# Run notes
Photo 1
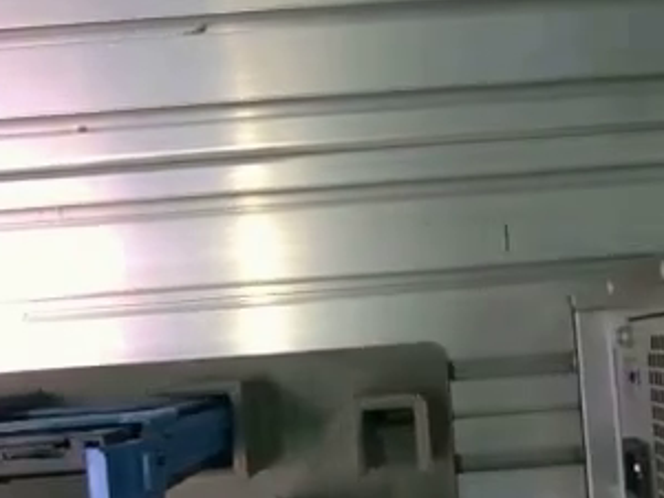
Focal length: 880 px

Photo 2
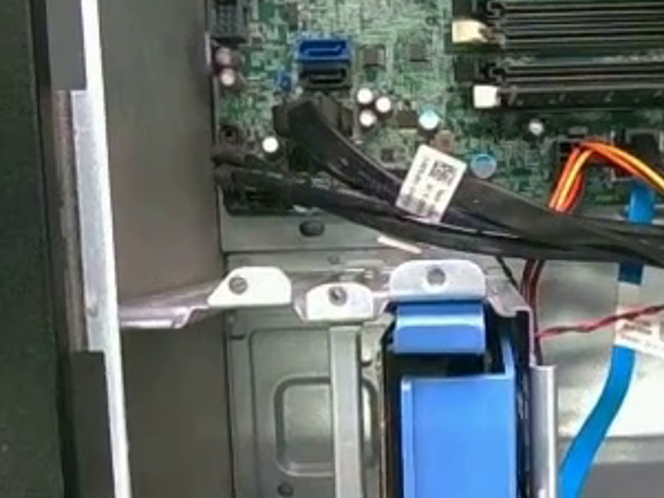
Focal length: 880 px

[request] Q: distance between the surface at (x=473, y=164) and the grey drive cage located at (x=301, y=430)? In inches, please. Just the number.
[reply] 4.5
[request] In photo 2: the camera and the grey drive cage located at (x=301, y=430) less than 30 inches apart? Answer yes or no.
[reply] Yes.
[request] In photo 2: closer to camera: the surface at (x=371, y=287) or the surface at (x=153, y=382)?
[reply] surface at (x=371, y=287)
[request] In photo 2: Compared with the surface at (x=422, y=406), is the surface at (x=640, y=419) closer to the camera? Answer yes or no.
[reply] No.
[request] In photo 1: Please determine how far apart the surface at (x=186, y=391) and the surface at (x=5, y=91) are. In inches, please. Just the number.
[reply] 6.1
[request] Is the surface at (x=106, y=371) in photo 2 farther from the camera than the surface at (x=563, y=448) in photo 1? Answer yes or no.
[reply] No.
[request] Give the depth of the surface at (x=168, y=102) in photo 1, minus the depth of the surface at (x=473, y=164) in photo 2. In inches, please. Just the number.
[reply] 4.1
